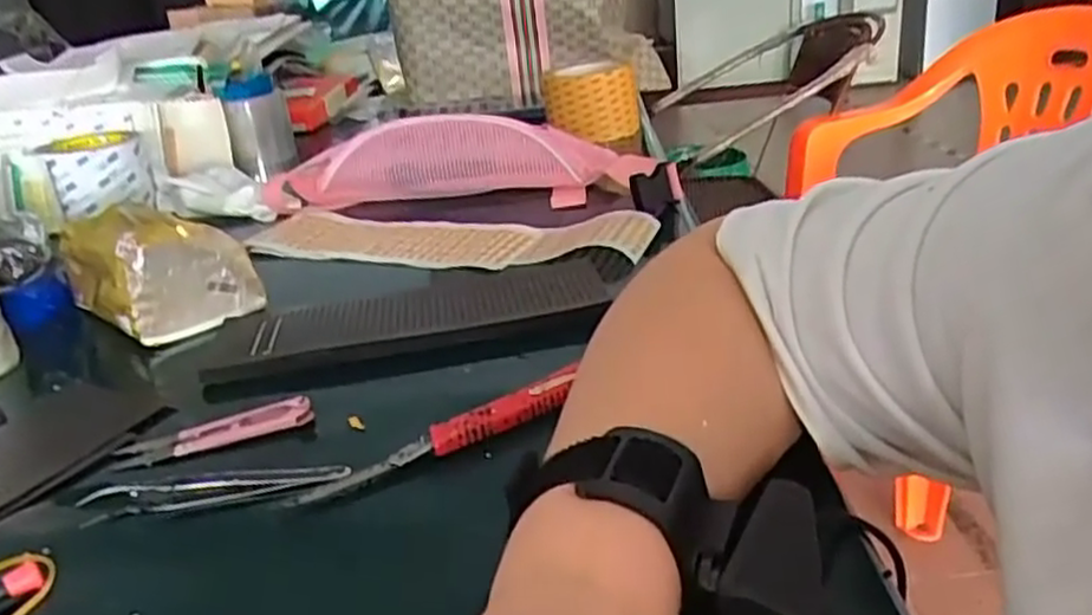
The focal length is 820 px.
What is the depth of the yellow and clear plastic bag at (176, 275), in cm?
60.6
